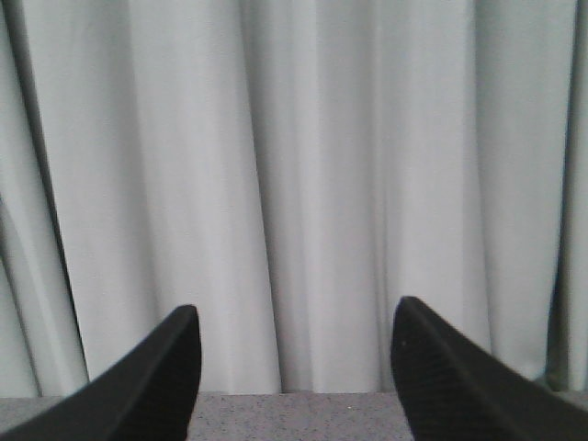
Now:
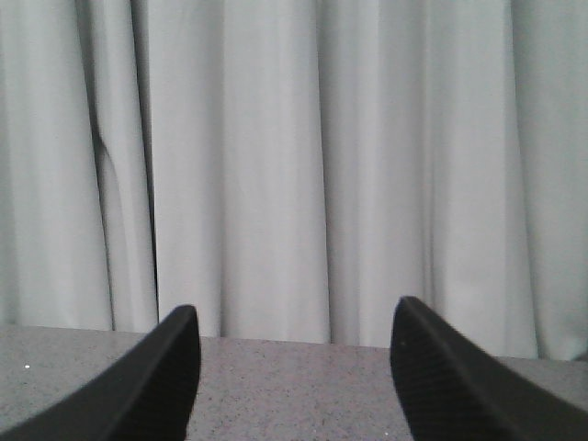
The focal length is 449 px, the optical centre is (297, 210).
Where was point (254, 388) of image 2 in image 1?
out of view
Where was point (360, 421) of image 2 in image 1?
out of view
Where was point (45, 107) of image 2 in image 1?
out of view
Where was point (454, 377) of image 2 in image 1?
on the gripper
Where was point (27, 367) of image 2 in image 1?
out of view
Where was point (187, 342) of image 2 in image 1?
on the gripper
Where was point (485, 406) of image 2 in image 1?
on the gripper
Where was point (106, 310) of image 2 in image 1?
[30, 375]
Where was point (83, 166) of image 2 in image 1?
out of view
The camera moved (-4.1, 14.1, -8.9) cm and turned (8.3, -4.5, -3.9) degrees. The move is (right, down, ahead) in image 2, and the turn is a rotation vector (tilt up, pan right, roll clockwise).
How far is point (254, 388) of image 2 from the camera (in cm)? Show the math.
Match in image 1: out of view, so can't triangulate
Depth ≈ 54.8 cm
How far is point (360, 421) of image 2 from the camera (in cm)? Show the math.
Match in image 1: out of view, so can't triangulate
Depth ≈ 48.6 cm
